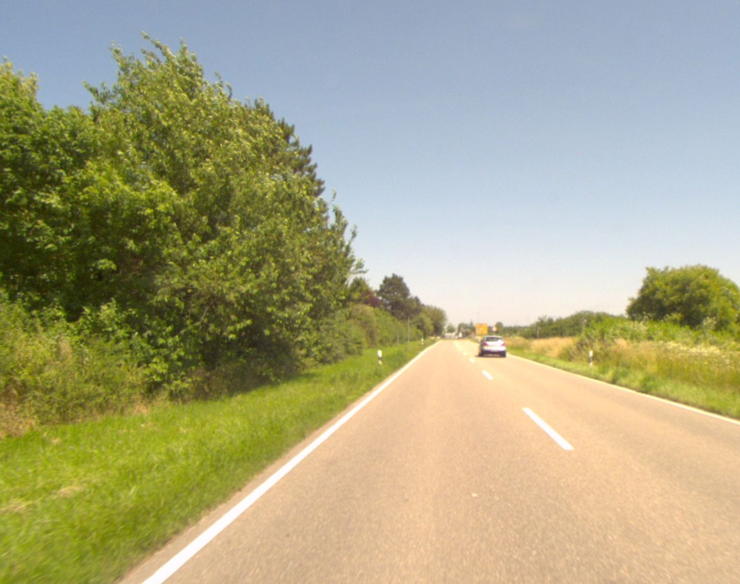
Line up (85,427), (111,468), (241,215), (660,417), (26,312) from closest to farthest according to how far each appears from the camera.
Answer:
(111,468) → (660,417) → (85,427) → (26,312) → (241,215)

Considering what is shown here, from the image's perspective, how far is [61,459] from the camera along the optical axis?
29.3 feet

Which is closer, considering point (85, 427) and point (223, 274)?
point (85, 427)

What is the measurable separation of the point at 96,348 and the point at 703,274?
31877 millimetres

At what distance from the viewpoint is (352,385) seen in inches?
684

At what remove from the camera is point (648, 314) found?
107 ft

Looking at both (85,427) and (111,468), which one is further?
(85,427)

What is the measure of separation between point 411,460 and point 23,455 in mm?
6257

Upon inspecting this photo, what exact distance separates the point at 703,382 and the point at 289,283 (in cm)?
1278

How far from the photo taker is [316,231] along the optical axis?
19520mm

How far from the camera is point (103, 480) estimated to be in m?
7.26

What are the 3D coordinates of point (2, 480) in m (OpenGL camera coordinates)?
(-4.69, -2.49, -7.81)

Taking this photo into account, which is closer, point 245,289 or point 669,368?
point 245,289

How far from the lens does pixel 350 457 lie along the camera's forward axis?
7.69m

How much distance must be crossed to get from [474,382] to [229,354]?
800 centimetres

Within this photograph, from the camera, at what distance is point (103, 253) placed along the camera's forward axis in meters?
14.0

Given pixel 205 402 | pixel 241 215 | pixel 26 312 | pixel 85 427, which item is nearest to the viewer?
pixel 85 427

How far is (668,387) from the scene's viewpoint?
1371 centimetres

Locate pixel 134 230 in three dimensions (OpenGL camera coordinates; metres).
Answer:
(-5.61, 1.44, -14.87)

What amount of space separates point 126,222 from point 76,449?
6.56 meters

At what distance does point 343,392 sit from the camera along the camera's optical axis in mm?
15485

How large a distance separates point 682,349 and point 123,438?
21.3 meters

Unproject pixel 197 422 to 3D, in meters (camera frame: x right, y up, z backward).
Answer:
(-3.69, -2.94, -12.85)
